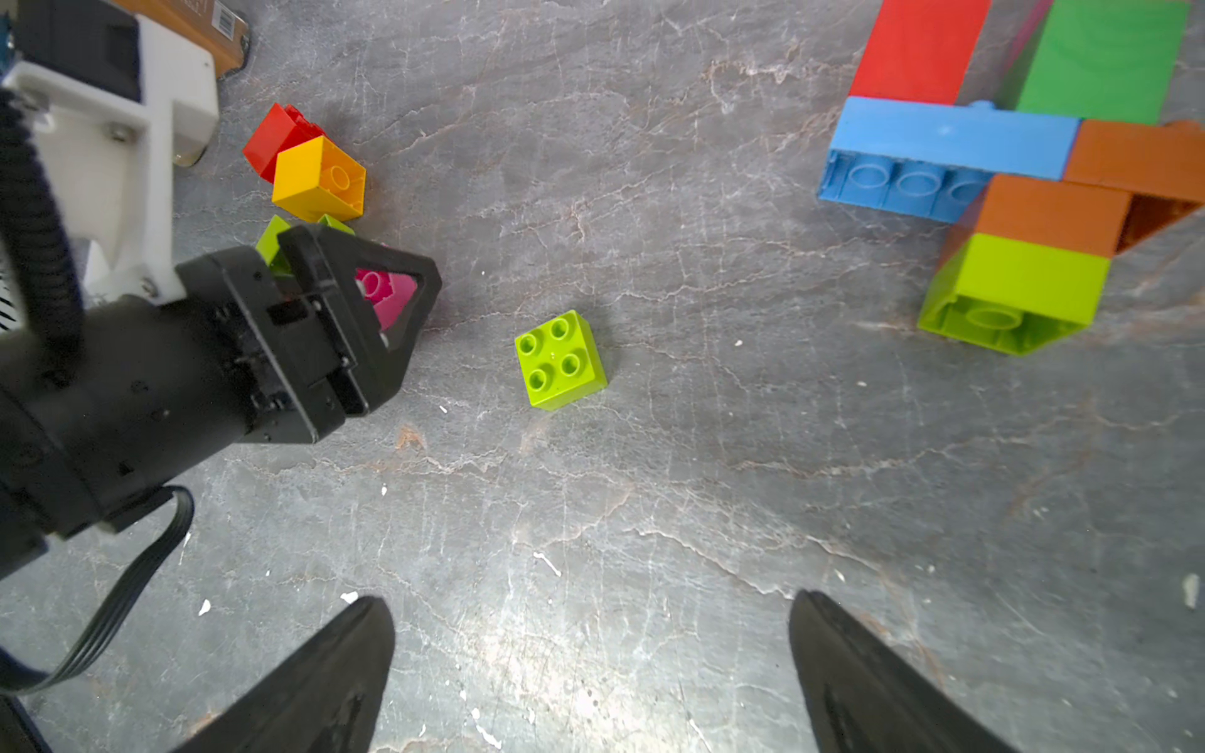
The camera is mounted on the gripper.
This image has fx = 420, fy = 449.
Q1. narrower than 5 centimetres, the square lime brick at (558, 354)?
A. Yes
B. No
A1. A.

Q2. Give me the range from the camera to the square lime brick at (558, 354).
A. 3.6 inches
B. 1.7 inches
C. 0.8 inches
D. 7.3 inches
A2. D.

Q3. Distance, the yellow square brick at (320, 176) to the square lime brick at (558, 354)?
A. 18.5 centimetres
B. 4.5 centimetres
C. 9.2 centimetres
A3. A.

